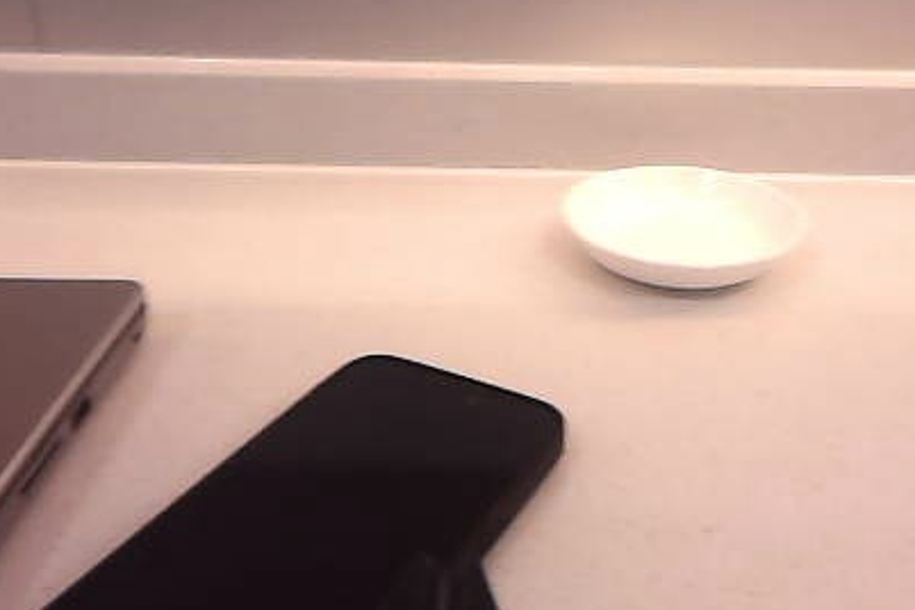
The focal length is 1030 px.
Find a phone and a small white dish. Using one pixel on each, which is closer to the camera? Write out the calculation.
Phone: pixel (265, 567), depth ≈ 25.9 cm
Small white dish: pixel (686, 226), depth ≈ 46.6 cm
Comparison: 25.9 < 46.6
Closer: phone
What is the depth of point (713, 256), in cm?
44.2
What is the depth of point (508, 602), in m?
0.27
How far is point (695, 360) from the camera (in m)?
0.37
